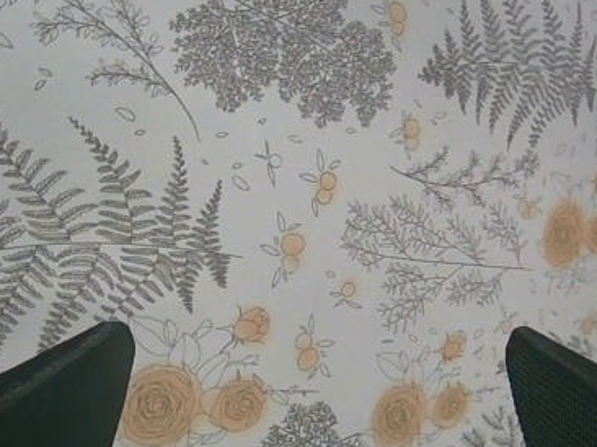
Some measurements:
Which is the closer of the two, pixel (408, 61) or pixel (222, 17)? pixel (222, 17)
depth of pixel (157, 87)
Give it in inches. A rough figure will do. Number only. 11
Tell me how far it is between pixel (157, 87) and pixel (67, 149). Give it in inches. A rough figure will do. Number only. 2
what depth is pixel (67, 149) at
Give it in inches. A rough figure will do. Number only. 10
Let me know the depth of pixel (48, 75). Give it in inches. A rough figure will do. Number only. 10
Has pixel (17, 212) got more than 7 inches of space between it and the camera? yes
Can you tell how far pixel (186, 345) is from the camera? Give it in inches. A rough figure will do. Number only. 11
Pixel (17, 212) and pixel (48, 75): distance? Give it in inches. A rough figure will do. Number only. 2
